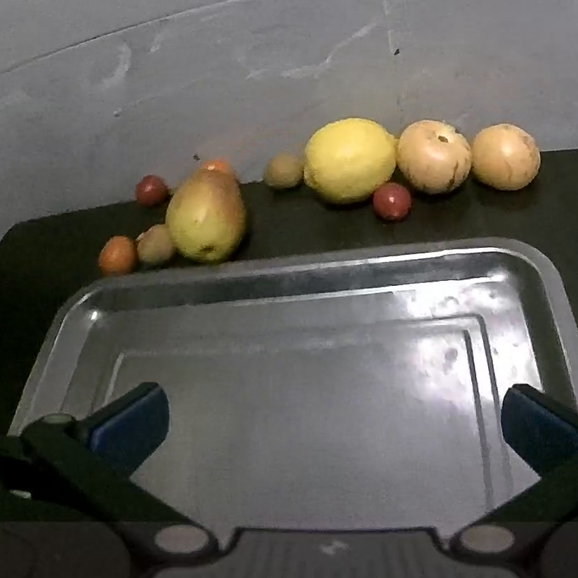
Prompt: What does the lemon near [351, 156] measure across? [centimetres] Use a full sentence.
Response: The width across the lemon near [351, 156] works out to 5.6 centimetres.

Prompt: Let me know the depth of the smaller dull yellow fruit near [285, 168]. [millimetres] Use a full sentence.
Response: From where the picture was taken, the smaller dull yellow fruit near [285, 168] is about 355 millimetres away.

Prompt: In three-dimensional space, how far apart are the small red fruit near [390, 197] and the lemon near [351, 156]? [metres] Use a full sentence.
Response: Between the small red fruit near [390, 197] and the lemon near [351, 156], the distance is 0.034 metres.

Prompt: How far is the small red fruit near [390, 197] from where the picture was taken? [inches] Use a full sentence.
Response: The small red fruit near [390, 197] sits 12.3 inches from the camera.

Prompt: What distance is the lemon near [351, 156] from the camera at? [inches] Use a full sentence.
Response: Measured from the camera, the lemon near [351, 156] is 12.2 inches away.

